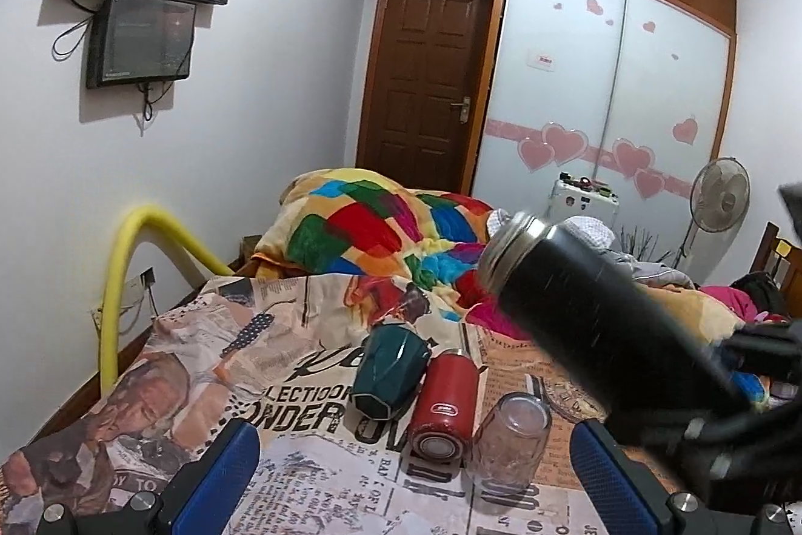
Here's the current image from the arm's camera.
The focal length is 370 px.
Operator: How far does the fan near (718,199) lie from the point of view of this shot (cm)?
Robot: 131.3 cm or so.
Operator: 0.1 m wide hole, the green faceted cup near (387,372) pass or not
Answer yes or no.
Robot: yes
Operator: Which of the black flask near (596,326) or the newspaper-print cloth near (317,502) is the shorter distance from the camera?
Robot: Should be the black flask.
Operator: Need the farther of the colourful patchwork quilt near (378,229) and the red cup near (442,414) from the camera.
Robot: Farther: the colourful patchwork quilt
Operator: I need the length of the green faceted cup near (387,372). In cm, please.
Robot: I'd guess 10.7 cm.
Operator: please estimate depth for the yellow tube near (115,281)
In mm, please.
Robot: 876 mm.
